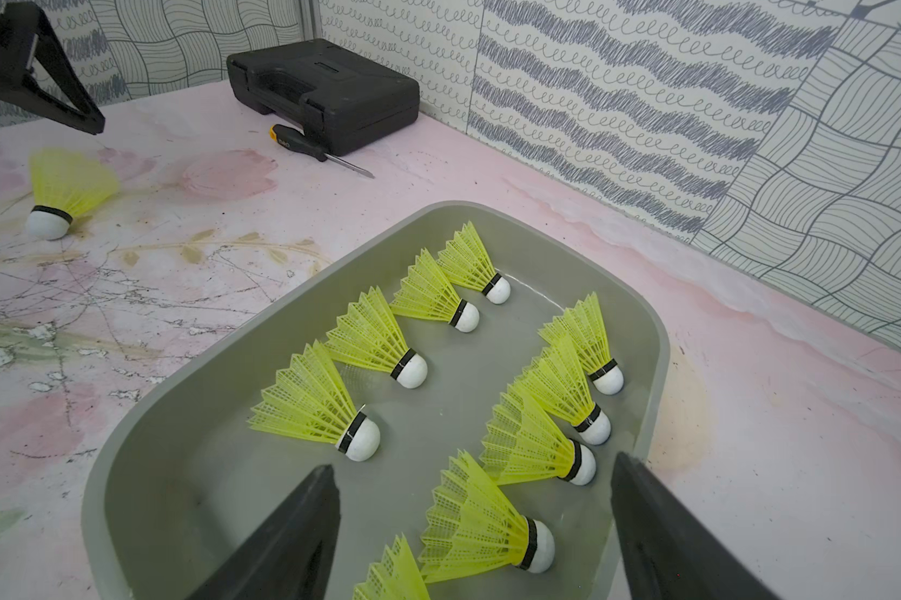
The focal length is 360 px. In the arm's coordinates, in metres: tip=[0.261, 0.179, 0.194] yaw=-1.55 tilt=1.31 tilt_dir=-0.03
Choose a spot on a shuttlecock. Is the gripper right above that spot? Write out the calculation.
Shuttlecock: at (479, 537)
Spot straight below the gripper: (426, 593)
Gap right in the image: about 0.025 m
Gap up in the image: about 0.021 m
Image right, in the arm's axes = (cos(yaw), sin(yaw)) = (cos(-1.55), sin(-1.55)) = (0.021, -1.000)
Image up, in the arm's axes = (-sin(yaw), cos(yaw)) = (1.000, 0.021)
Move = gap right * image right + gap up * image up = 0.025 * (0.021, -1.000) + 0.021 * (1.000, 0.021) = (0.022, -0.025) m
New position = tip + move = (0.261, 0.179) + (0.022, -0.025) = (0.283, 0.154) m
Length of the move = sqrt(0.022^2 + (-0.025)^2) = 0.033 m
Lined up (within 0.02 m)? 0.033 >= 0.02, so no
